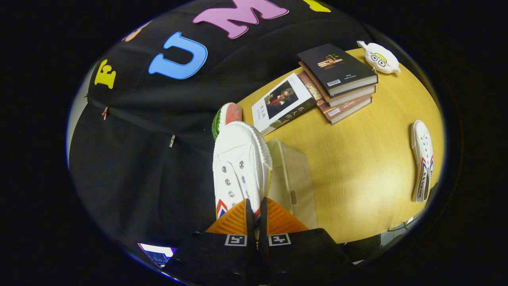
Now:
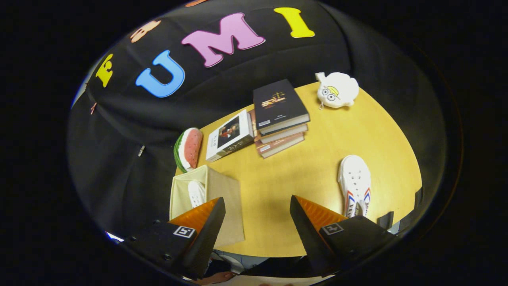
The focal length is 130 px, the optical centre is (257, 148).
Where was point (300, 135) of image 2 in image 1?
[368, 97]
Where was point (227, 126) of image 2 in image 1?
[275, 93]
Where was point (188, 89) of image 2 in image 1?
[214, 64]
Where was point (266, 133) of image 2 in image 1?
[335, 94]
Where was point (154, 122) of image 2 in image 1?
[181, 107]
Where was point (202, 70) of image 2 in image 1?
[227, 43]
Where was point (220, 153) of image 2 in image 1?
[275, 125]
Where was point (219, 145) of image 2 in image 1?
[271, 115]
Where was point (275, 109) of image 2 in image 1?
[338, 69]
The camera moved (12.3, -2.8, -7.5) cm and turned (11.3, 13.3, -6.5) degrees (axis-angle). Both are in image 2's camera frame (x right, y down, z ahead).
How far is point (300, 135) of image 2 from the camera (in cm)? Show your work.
Match in image 1: (368, 97)
Lens distortion: too large to triangulate
Depth ≈ 41.8 cm
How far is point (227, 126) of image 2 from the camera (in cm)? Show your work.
Match in image 1: (275, 93)
Lens distortion: too large to triangulate
Depth ≈ 58.8 cm
